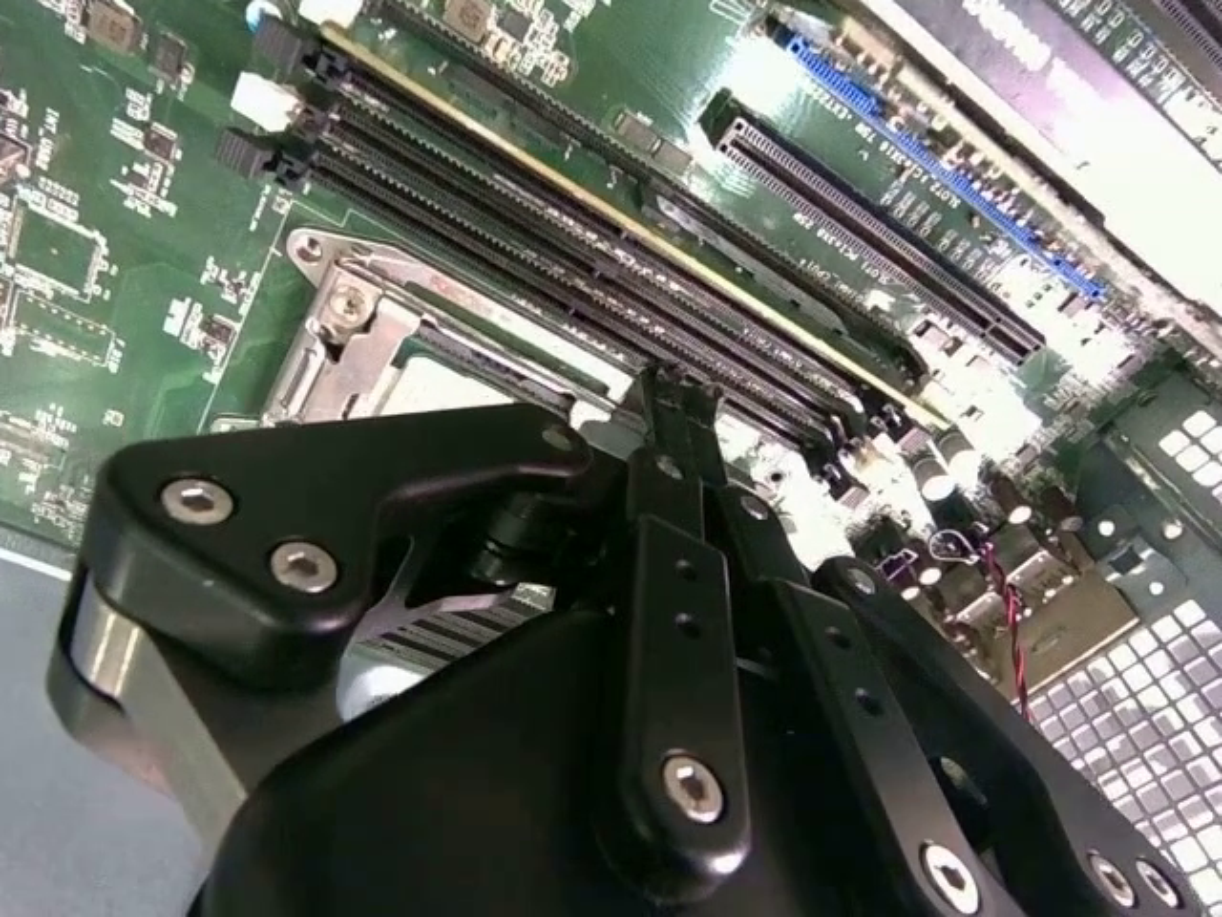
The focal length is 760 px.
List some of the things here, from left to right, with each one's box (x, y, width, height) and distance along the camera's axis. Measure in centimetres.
1. green circuit board: [0, 0, 1149, 544]; 16.4 cm
2. black expansion slot: [256, 2, 672, 390]; 16.8 cm
3. black memory slot: [311, 155, 516, 290]; 16.0 cm
4. black memory slot: [328, 105, 524, 308]; 16.2 cm
5. black memory slot: [710, 107, 334, 258]; 14.5 cm
6. cylindrical capacitor: [905, 539, 38, 47]; 20.8 cm
7. cylindrical capacitor: [911, 451, 44, 51]; 19.4 cm
8. cylindrical capacitor: [938, 430, 43, 57]; 18.9 cm
9. red wire: [983, 544, 48, 176]; 18.8 cm
10. cylindrical capacitor: [989, 474, 44, 51]; 19.7 cm
11. perforated metal panel: [1031, 602, 191, 315]; 17.8 cm
12. cylindrical capacitor: [1037, 483, 48, 50]; 20.3 cm

